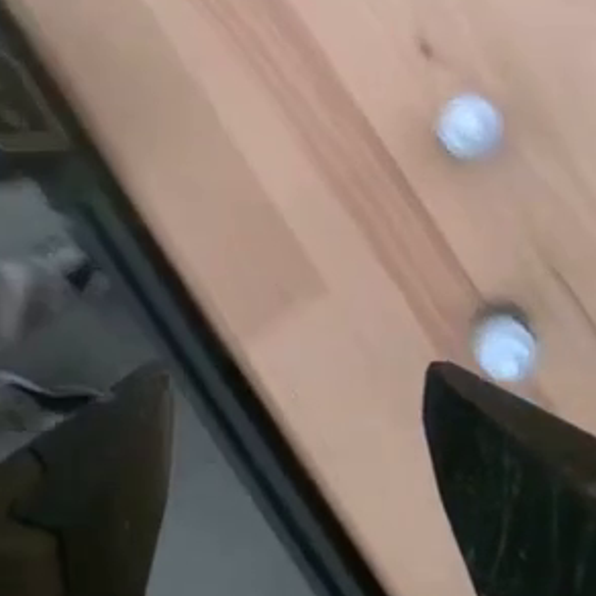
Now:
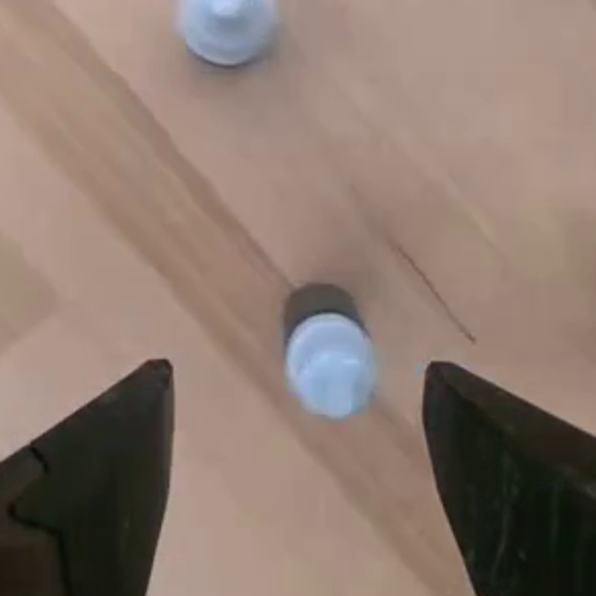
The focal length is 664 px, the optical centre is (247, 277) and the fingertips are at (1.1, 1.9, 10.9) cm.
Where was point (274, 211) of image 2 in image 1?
[481, 251]
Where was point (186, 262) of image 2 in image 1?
[415, 277]
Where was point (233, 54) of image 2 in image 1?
[470, 156]
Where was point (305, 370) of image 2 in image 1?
[488, 361]
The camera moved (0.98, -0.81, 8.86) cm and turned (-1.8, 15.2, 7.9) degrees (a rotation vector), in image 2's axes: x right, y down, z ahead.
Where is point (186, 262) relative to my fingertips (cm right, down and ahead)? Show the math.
Same point in image 1: (415, 277)
Lens distortion: small
Corrected for the turn = (415, 277) rotated by (1.8, -15.2, -7.9) degrees = (233, 246)
Parallax in x = 233 - 186 = 47 px
Pixels from centre = 233 - 247 = -14 px
Depth = (focal length * move right - pixels from centre * move ahead) / parallax = (664 * 0.98 - (-14) * 8.86) / 47 = (650.72 - (-124.04)) / 47 = 774.76 / 47 = 16.5 cm
Right of the camera = (x - centre x) * depth / focal length = (186 - 247) * 16.5 / 664 = -1.5 cm
Down from the camera = (y - centre y) * depth / focal length = (262 - 277) * 16.5 / 664 = -0.4 cm
Offset = (right, down, depth) - fingertips = (-1.5, -0.4, 16.5) - (1.1, 1.9, 10.9) = (-2.6, -2.3, 5.6) cm
Between the fingers? no
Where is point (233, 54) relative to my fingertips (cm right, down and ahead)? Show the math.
Same point in image 1: (470, 156)
Lens distortion: small
Corrected for the turn = (470, 156) rotated by (1.8, -15.2, -7.9) degrees = (268, 124)
Parallax in y = 124 - 54 = 70 px
Pixels from centre = 124 - 277 = -153 px
Depth = (focal length * move down - pixels from centre * move ahead) / parallax = (664 * (-0.81) - (-153) * 8.86) / 70 = (-537.84 - (-1355.58)) / 70 = 817.74 / 70 = 11.7 cm
Right of the camera = (x - centre x) * depth / focal length = (233 - 247) * 11.7 / 664 = -0.2 cm
Down from the camera = (y - centre y) * depth / focal length = (54 - 277) * 11.7 / 664 = -3.9 cm
Offset = (right, down, depth) - fingertips = (-0.2, -3.9, 11.7) - (1.1, 1.9, 10.9) = (-1.3, -5.8, 0.8) cm
Between the fingers? no
